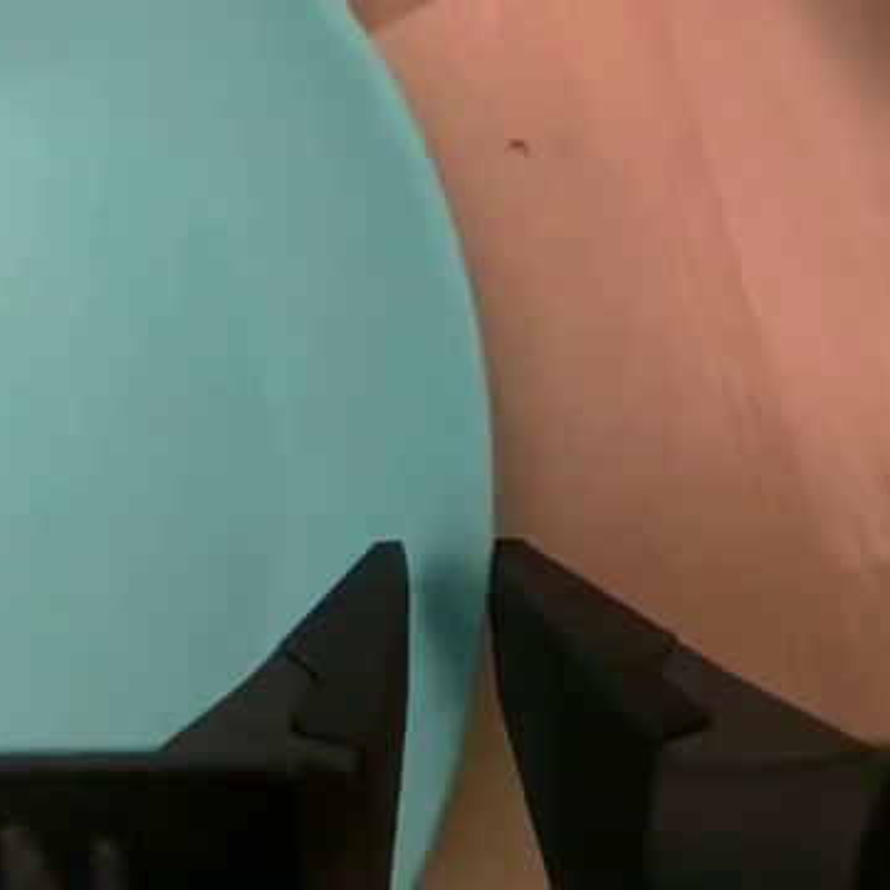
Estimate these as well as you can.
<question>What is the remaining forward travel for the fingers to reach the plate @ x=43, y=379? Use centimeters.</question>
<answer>Still 5.1 cm.</answer>
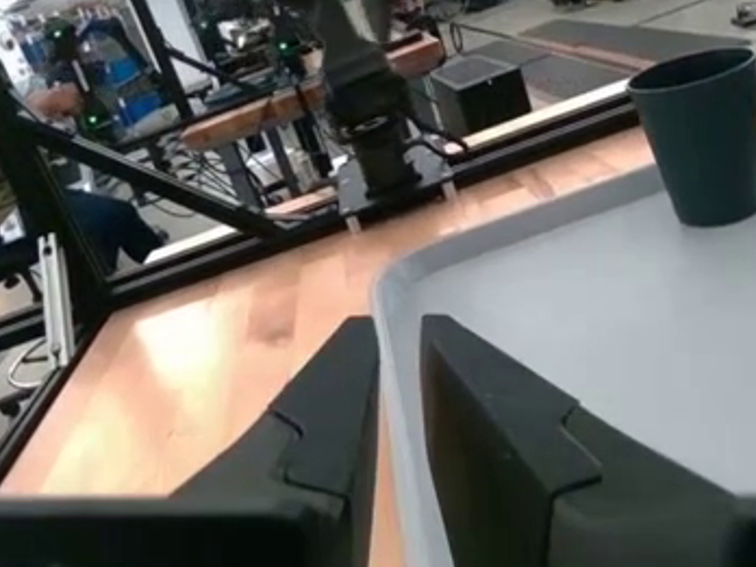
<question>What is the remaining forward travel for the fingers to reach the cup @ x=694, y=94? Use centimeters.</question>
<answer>Still 35.0 cm.</answer>
